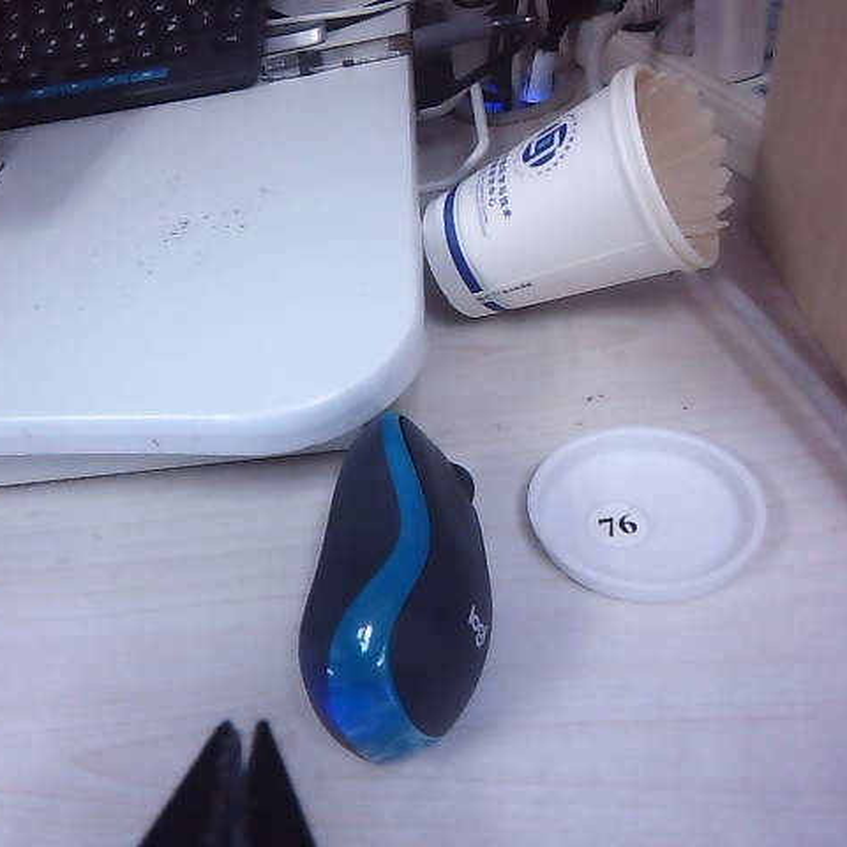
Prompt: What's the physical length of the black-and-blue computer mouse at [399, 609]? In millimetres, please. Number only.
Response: 86

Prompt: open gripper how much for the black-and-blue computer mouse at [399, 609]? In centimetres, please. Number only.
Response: 4.8

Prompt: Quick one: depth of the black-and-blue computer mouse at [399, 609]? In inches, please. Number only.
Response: 7.7

